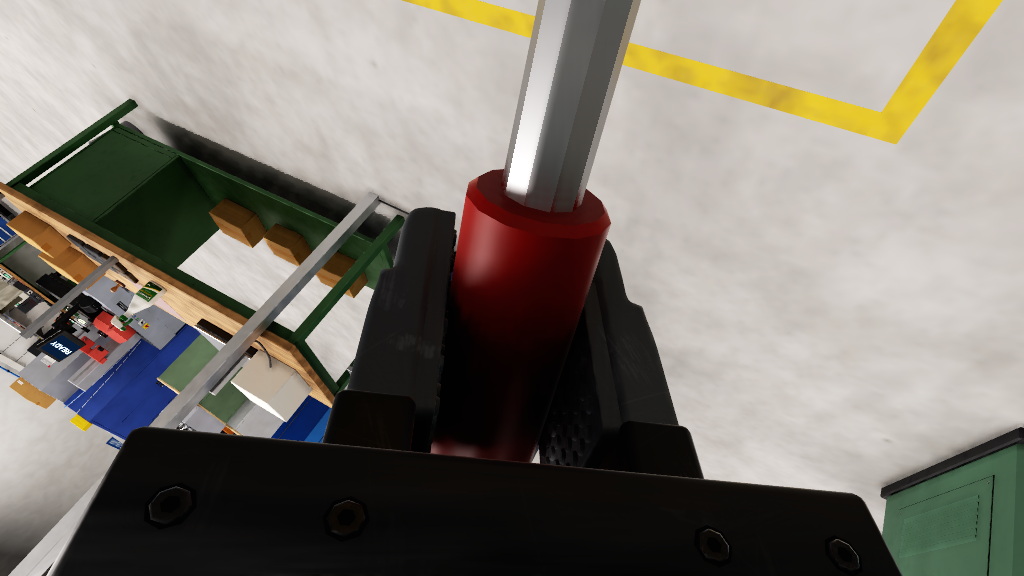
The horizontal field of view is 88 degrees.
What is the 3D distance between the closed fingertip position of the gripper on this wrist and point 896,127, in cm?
152.1

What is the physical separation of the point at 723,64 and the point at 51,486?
60.021 feet

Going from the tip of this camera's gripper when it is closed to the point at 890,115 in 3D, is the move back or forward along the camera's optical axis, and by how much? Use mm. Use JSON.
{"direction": "forward", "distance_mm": 1135}

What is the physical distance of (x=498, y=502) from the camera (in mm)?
63

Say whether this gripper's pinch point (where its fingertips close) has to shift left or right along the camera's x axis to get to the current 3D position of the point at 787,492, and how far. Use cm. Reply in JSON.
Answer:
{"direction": "right", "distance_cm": 4.1}

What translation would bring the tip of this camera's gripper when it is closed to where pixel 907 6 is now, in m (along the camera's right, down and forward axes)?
(0.812, -0.574, 0.964)

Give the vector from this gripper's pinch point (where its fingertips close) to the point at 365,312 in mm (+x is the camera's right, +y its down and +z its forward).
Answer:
(-1176, 199, 4176)

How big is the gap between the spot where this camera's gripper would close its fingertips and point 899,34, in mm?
1409

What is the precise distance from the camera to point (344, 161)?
2.68 metres

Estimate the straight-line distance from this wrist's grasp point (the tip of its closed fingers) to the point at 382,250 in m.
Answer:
2.72

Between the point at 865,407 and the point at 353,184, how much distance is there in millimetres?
2548

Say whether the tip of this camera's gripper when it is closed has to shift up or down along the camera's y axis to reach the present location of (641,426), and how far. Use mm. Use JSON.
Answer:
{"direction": "down", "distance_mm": 23}

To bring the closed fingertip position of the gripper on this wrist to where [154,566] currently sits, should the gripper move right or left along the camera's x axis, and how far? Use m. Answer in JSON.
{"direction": "left", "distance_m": 0.031}

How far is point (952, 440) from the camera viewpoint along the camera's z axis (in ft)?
6.59

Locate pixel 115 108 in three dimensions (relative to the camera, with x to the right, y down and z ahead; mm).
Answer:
(-2487, -1126, 3357)

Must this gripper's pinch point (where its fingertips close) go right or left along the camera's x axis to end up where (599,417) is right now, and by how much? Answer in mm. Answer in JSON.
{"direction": "right", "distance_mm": 17}

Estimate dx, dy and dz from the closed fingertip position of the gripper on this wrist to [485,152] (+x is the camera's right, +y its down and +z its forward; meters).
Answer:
(-0.100, -0.528, 1.962)

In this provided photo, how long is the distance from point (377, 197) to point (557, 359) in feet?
9.18

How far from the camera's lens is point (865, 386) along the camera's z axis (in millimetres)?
2023

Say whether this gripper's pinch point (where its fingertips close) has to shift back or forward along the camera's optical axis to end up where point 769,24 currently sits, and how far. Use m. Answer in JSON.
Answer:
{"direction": "forward", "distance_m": 1.116}
